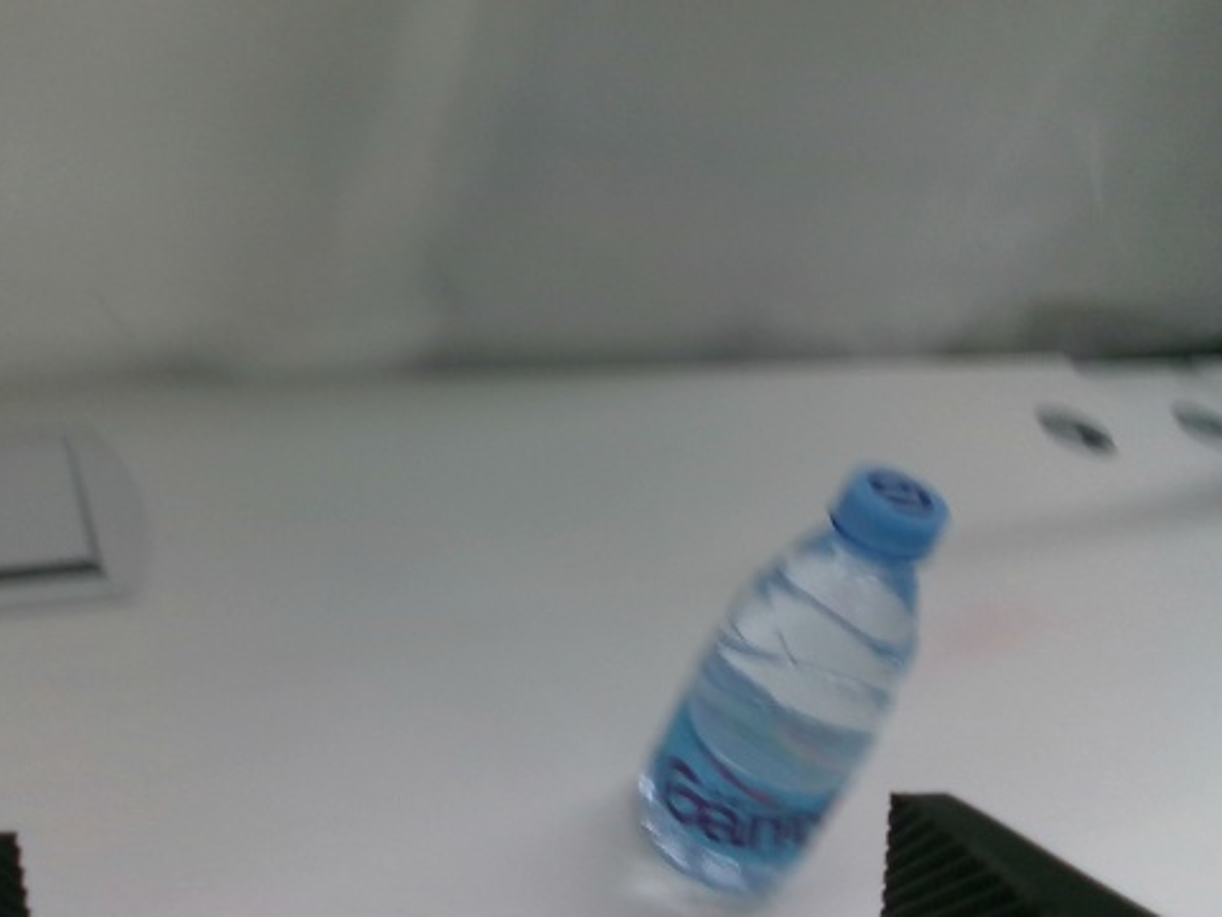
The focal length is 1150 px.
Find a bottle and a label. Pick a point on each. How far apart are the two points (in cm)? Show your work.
Bottle: pixel (785, 704), depth ≈ 33.2 cm
Label: pixel (744, 818), depth ≈ 35.4 cm
Gap across the image ≈ 4.0 cm
Depth gap = 35.4 − 33.2 = 2.2 cm
Distance = √(gap across the image² + depth gap²) = √(4.0² + 2.2²) = 4.6 cm
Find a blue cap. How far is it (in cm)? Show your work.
Location: (887, 513)
Edge pixels: (846, 491), (937, 537)
Apparent span = √((937 − 846)² + (537 − 491)²) = 102 px
Physical span ≈ 2.6 cm
Distance = focal length × physical span ÷ apparent span = 1150 × 2.6 ÷ 102 = 29.3 cm
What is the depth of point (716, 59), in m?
0.606
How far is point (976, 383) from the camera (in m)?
0.671
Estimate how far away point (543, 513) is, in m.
0.529
